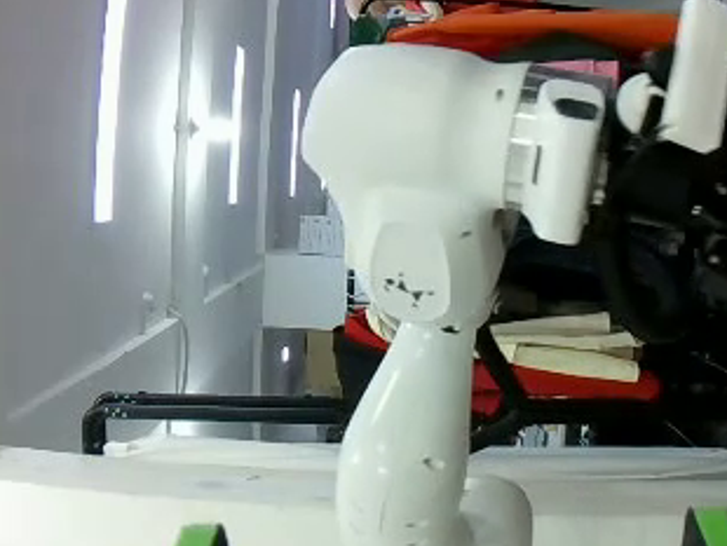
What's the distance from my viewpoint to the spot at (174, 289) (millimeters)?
3724 mm.
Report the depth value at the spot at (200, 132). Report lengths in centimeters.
400.3 cm.
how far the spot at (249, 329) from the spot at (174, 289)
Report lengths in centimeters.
113.6 cm.
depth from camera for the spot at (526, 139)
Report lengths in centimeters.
44.1 cm.
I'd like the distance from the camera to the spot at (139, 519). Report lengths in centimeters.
178.0 cm.
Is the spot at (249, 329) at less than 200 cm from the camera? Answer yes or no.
No.
